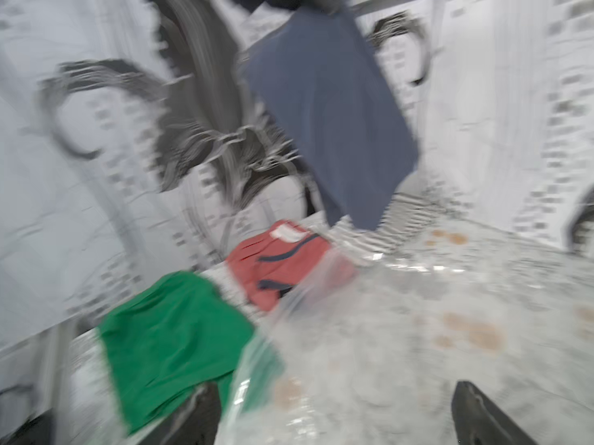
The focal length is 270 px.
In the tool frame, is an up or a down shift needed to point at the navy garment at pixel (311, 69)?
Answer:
up
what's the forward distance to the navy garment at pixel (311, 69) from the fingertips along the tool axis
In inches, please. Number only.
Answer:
11.9
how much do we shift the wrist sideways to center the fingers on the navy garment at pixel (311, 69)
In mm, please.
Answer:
31 to the left
